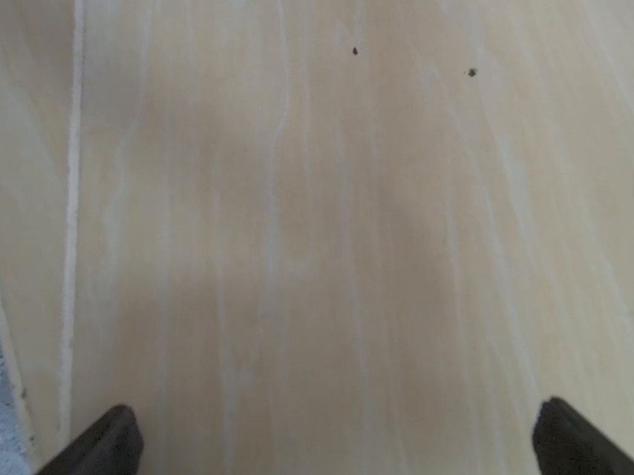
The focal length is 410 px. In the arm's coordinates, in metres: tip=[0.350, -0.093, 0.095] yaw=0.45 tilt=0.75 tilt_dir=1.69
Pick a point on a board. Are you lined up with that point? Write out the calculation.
Board: pixel (439, 196)
Spot straight below the gripper: (312, 392)
Offset right in the picture ~ 0.045 m
Offset up in the picture ~ 0.057 m
Picture right, in the arm's axes = (cos(yaw), sin(yaw)) = (cos(0.45), sin(0.45)) = (0.900, 0.435)
Picture up, in the arm's axes = (-sin(yaw), cos(yaw)) = (-0.435, 0.900)
Move = offset right * picture right + offset up * picture up = 0.045 * (0.900, 0.435) + 0.057 * (-0.435, 0.900) = (0.016, 0.071) m
New position = tip + move = (0.350, -0.093) + (0.016, 0.071) = (0.366, -0.022) m
Length of the move = sqrt(0.016**2 + 0.071**2) = 0.073 m
Lined up (within 0.02 m)? 0.073 >= 0.02, so no
